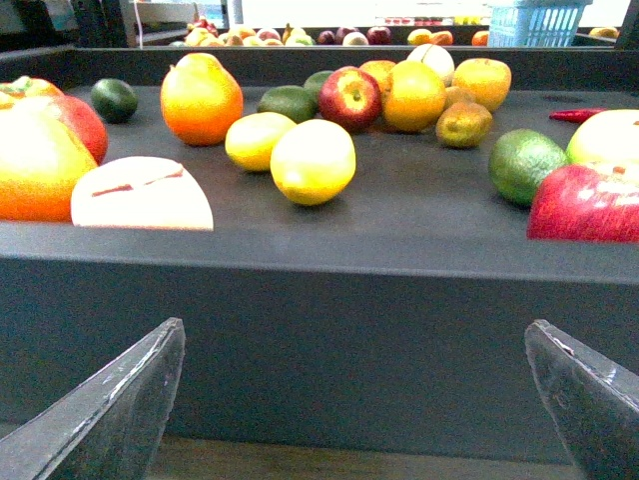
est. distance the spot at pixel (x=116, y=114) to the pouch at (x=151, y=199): not visible
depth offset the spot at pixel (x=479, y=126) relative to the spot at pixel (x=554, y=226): 24 cm
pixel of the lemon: (x=313, y=159)
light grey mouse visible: 0
